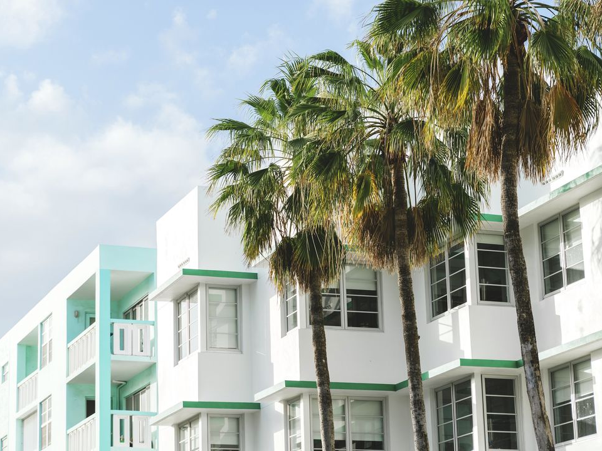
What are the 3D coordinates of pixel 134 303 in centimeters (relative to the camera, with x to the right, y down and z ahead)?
(-525, 246, 3744)

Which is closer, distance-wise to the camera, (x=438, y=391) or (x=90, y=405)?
(x=438, y=391)

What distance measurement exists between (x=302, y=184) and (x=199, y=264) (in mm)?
9124

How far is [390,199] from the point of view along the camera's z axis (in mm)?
21127

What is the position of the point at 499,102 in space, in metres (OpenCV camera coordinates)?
(3.10, -1.92, 18.65)

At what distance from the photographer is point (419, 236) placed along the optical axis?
21.6 metres

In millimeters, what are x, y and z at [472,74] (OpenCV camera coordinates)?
(2549, -2251, 17753)

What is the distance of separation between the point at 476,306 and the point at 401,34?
745 cm

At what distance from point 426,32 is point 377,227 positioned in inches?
174

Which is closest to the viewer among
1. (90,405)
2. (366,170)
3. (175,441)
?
(366,170)

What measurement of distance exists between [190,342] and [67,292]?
11.0 m

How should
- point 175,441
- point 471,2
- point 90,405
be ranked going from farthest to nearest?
point 90,405, point 175,441, point 471,2

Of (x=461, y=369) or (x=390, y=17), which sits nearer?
(x=390, y=17)

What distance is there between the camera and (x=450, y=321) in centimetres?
2462

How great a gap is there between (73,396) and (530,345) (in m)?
23.6

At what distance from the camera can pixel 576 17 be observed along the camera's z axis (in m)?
17.7

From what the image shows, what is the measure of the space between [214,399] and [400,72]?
479 inches

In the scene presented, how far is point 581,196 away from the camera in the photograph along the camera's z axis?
21754mm

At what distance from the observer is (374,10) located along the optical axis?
1829 centimetres

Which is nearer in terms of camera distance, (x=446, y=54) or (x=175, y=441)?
(x=446, y=54)

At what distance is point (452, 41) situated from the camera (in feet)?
58.7

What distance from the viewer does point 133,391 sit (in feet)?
120

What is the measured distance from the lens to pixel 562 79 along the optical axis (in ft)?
58.1
